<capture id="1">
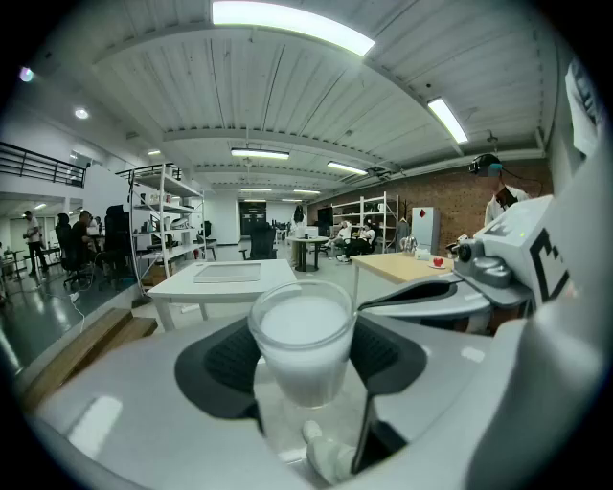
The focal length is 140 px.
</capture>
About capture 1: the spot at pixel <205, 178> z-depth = 14.0 ft.
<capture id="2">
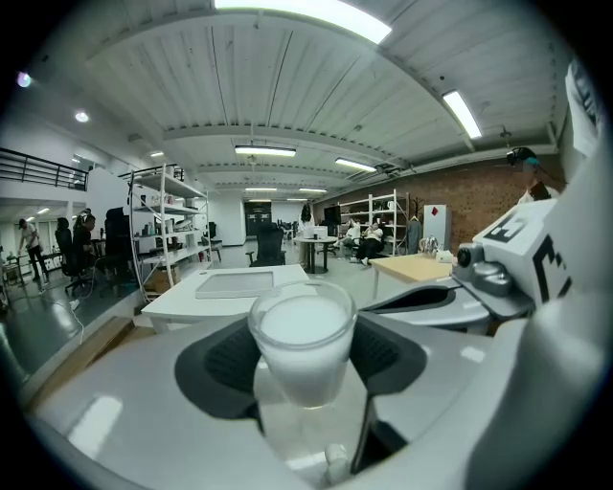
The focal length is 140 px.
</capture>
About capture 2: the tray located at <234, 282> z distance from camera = 2.2 ft.
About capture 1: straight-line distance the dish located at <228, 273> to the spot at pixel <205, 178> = 17.5 ft.
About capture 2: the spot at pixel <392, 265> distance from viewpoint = 3.2 ft.
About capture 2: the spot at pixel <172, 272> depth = 4.8 ft.
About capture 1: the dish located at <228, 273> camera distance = 2.4 ft.
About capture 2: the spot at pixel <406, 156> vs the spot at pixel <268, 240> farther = The spot at pixel <406, 156>.
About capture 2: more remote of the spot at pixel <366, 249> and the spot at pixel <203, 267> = The spot at pixel <366, 249>.
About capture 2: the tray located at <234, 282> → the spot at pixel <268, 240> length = 5.8 ft.
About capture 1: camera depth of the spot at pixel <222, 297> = 1.8 ft.
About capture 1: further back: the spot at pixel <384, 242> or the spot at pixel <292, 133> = The spot at pixel <384, 242>.
